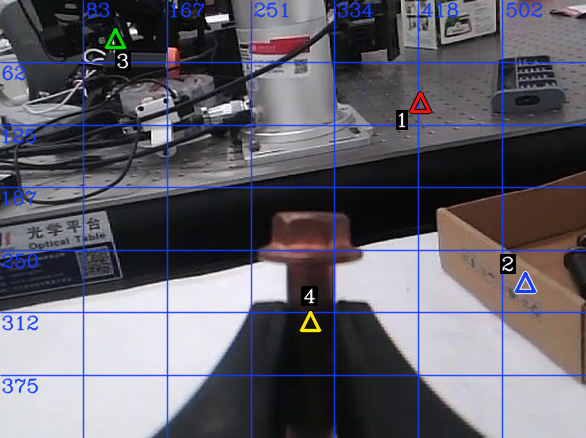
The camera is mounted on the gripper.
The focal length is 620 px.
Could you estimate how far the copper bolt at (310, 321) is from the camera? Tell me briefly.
Estimated at 110 mm.

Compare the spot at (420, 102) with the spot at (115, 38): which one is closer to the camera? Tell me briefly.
Should be the spot at (420, 102).

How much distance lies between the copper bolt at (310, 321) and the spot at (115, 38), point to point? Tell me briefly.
I'd say 900 mm.

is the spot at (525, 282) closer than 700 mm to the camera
yes

